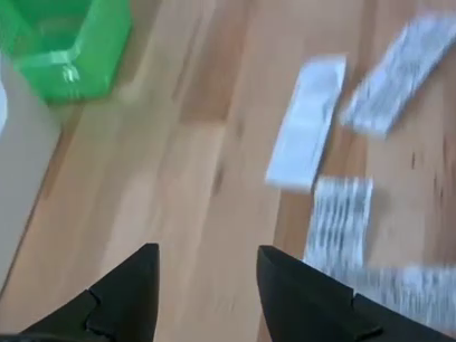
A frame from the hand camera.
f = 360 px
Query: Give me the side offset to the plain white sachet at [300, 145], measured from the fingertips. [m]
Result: right 0.06
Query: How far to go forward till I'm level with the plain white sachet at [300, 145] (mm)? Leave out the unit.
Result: 124
